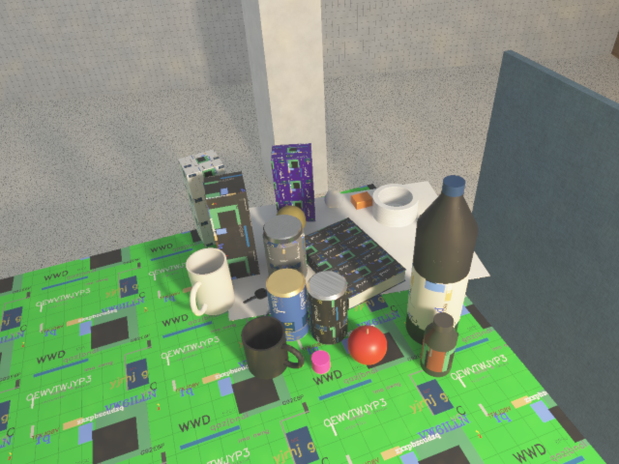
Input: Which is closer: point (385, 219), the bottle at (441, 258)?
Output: the bottle at (441, 258)
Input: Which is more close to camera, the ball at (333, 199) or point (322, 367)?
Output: point (322, 367)
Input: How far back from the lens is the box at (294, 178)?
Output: 104.1 centimetres
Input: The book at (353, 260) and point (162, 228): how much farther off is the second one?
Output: 161.8 centimetres
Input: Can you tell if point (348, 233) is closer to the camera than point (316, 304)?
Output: no
